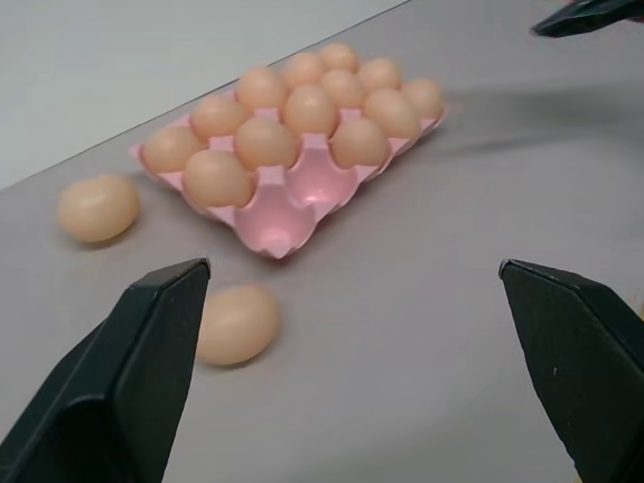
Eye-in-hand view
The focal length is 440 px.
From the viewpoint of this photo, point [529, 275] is 0.092 m away.
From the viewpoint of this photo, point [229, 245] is 0.283 m away.
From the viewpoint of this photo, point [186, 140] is 0.285 m away.
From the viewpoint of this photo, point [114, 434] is 0.059 m away.
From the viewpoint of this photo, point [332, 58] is 0.384 m away.
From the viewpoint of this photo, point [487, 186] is 0.352 m away.
